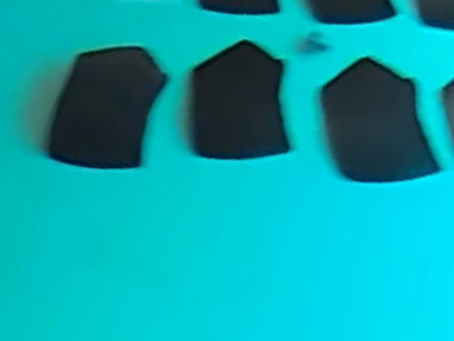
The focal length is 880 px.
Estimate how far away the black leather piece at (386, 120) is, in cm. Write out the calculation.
Edges: (358, 61), (394, 182)
Actual size ≈ 9.3 cm
Apparent size = √((394 - 358)² + (182 - 61)²) = 126 px
Depth = focal length · actual size / apparent size = 880 · 9.3 / 126 = 65.0 cm
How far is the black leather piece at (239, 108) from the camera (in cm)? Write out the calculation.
Edges: (240, 42), (239, 159)
Actual size ≈ 8.8 cm
Apparent size = √((240 - 239)² + (159 - 42)²) = 117 px
Depth = focal length · actual size / apparent size = 880 · 8.8 / 117 = 66.2 cm
